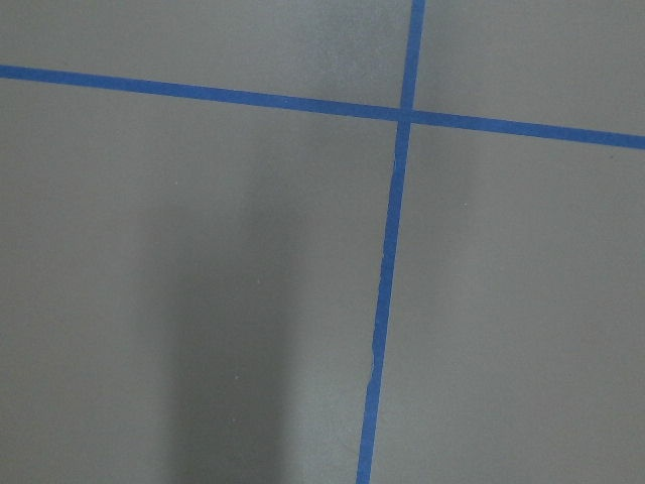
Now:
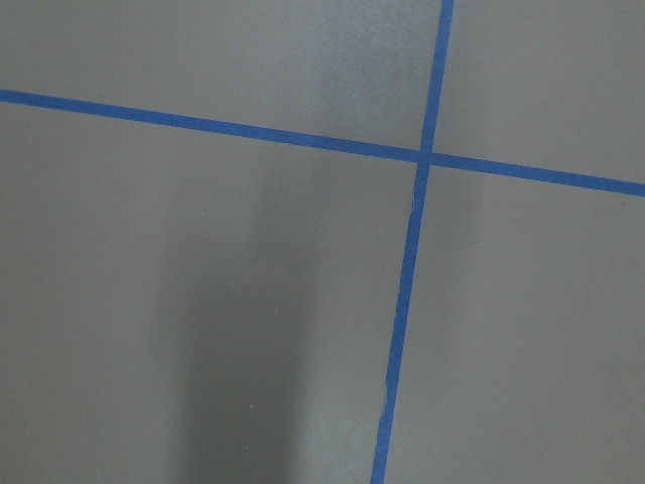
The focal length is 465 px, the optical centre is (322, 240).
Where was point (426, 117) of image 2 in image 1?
[406, 73]
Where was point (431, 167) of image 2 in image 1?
[412, 126]
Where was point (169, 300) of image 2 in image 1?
[147, 274]
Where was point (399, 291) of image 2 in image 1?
[383, 255]
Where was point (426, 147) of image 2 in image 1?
[406, 105]
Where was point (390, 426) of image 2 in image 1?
[378, 391]
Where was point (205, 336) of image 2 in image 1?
[185, 309]
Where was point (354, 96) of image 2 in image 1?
[329, 53]
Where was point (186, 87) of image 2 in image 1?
[153, 50]
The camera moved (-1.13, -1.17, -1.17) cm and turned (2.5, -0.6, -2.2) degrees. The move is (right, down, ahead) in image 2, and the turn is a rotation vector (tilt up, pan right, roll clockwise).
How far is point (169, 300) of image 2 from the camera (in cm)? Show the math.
Same point in image 1: (147, 274)
Lens distortion: small
Corrected for the turn = (147, 274) rotated by (-2.5, 0.6, 2.2) degrees = (150, 288)
Disparity in x = 150 - 169 = -19 px
Pixels from centre = 150 - 322 = -172 px
Depth = (focal length * move right - pixels from centre * move ahead) / disparity = (465 * (-1.13) - (-172) * (-1.17)) / (-19) = (-525.45 - 201.24) / (-19) = -726.69 / (-19) = 38.2 cm
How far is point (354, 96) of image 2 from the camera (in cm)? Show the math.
Same point in image 1: (329, 53)
Lens distortion: small
Corrected for the turn = (329, 53) rotated by (-2.5, 0.6, 2.2) degrees = (340, 77)
Disparity in y = 77 - 96 = -19 px
Pixels from centre = 77 - 240 = -163 px
Depth = (focal length * move down - pixels from centre * move ahead) / disparity = (465 * (-1.17) - (-163) * (-1.17)) / (-19) = (-544.05 - 190.71) / (-19) = -734.76 / (-19) = 38.7 cm
